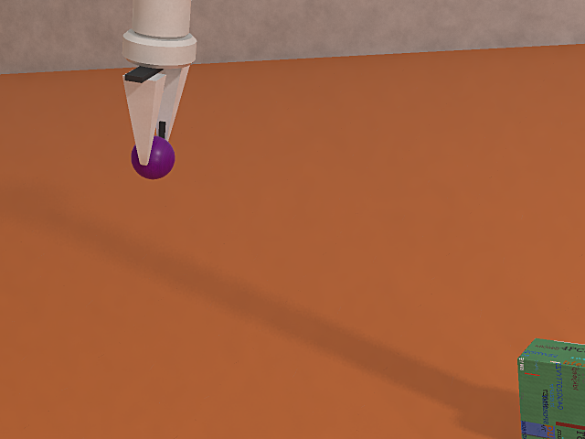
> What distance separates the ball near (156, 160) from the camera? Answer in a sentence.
Relative to the camera, the ball near (156, 160) sits at a depth of 1.12 meters.
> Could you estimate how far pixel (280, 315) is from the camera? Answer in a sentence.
The picture puts pixel (280, 315) at a depth of 1.52 meters.
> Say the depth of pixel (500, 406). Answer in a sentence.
The distance from the camera to pixel (500, 406) comes out to 1.23 meters.
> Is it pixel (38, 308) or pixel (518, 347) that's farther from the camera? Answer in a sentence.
Of pixel (38, 308) and pixel (518, 347), the one farther from the camera is pixel (38, 308).
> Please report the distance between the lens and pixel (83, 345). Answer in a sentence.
Pixel (83, 345) appears at a camera distance of 1.50 meters.
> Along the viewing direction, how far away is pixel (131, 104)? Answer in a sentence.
Pixel (131, 104) is at a depth of 1.08 meters.
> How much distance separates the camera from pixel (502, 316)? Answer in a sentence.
Looking through the camera, pixel (502, 316) is about 1.44 meters away.
